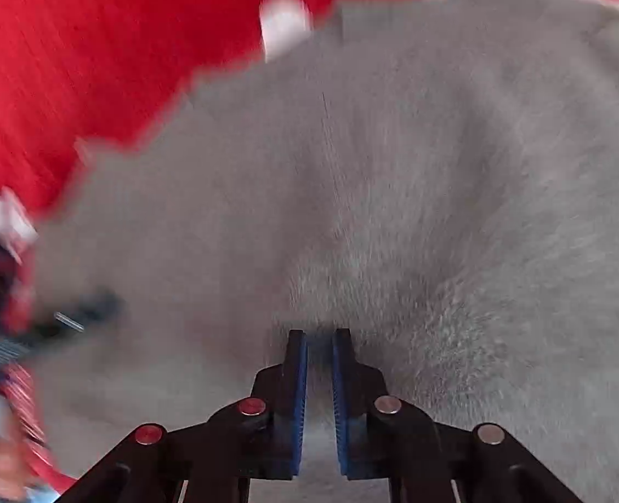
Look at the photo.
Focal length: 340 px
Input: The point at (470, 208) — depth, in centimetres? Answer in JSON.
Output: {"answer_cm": 11.9}
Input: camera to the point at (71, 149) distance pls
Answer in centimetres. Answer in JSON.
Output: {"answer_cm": 27.3}
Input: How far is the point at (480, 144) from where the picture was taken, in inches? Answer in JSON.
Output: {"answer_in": 4.9}
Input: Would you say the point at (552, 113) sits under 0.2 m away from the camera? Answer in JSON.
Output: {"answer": true}
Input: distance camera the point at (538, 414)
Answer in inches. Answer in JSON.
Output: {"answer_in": 3.4}
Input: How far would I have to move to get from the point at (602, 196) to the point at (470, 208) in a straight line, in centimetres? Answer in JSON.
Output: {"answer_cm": 6.3}
